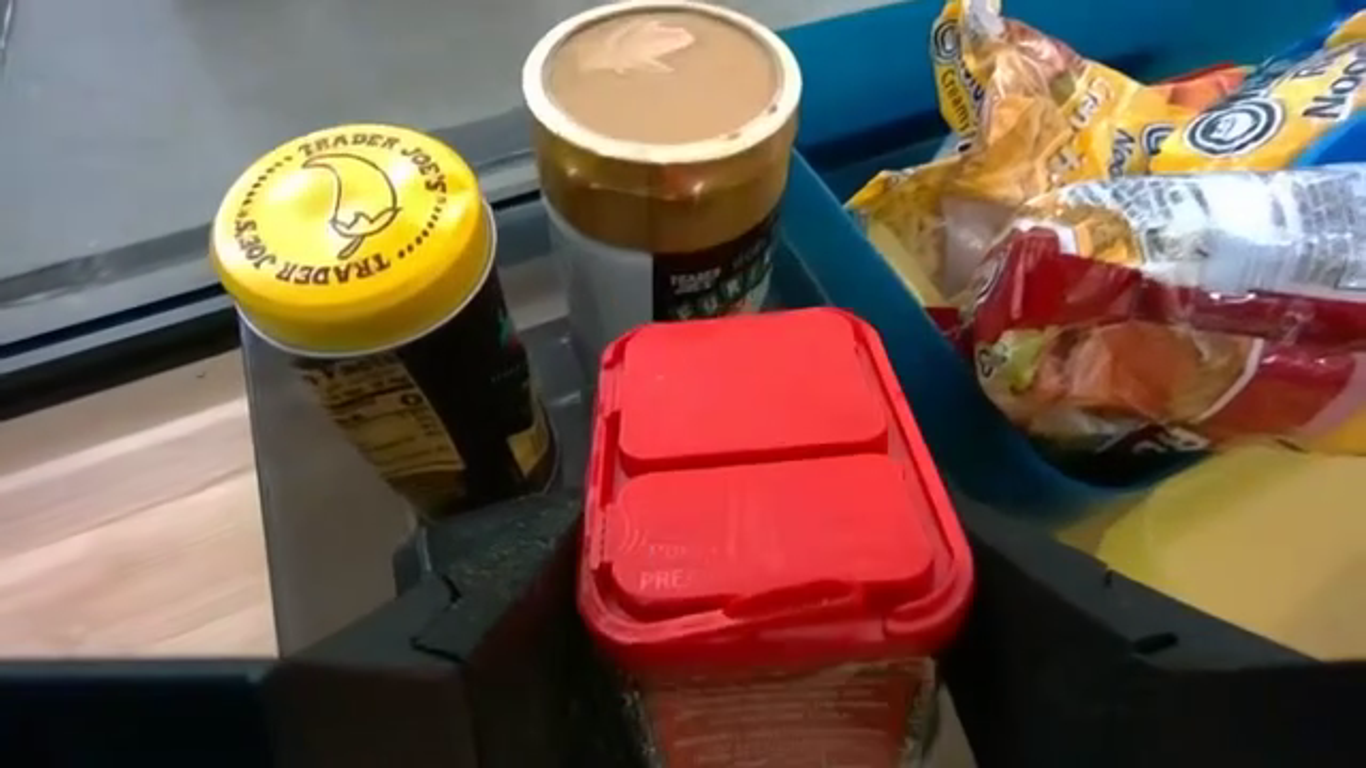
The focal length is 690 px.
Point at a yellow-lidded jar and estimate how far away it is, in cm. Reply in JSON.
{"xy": [353, 203], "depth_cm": 12.5}
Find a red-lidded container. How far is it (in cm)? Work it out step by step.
Position in the image: (769, 481)
Opposite edges: (583, 537), (965, 537)
Size in pixels = 965 - 583 = 382 px
Real size: about 4.5 cm
Distance from the camera = focal length * real size / size in pixels = 690 * 4.5 / 382 = 8.1 cm
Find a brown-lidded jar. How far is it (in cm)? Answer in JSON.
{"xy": [664, 88], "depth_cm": 14.1}
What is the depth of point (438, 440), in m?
0.16
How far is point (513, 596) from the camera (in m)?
0.07
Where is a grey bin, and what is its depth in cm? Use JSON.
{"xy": [323, 513], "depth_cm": 21.0}
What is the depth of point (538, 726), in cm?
7.7
